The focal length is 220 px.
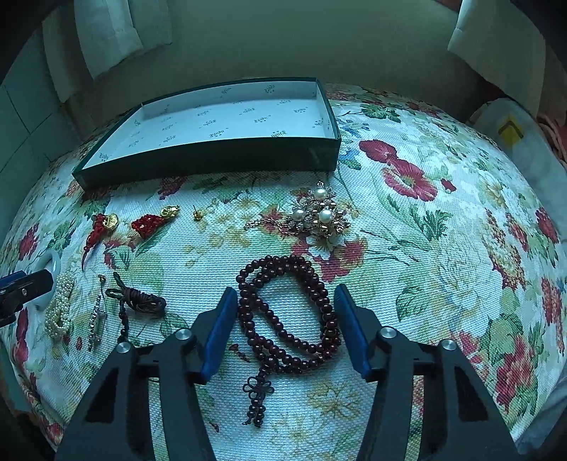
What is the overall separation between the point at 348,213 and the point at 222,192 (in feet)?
0.342

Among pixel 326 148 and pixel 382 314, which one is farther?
pixel 326 148

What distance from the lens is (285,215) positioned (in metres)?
0.159

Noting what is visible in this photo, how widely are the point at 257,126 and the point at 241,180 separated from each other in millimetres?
100

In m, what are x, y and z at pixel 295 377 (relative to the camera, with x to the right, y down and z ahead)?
(0.005, 0.074, 0.098)

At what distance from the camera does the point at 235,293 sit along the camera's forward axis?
0.377ft

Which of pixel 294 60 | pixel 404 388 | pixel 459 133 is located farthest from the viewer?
pixel 294 60

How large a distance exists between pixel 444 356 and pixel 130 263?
7.86 inches

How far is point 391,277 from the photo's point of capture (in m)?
0.129

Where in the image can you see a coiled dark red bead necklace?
(319,294)

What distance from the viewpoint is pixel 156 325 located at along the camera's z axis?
0.113 m

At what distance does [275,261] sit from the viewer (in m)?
0.133

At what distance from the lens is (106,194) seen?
0.616ft

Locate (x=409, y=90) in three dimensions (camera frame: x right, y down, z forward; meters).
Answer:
(0.358, -0.424, 0.444)

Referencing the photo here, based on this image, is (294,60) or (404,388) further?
(294,60)

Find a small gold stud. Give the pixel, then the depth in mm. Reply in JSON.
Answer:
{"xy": [197, 215], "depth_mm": 159}

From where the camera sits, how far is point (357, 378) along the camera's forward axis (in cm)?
9.5

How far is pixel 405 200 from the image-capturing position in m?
0.168

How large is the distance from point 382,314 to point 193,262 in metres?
0.127

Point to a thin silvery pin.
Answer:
[96, 319]
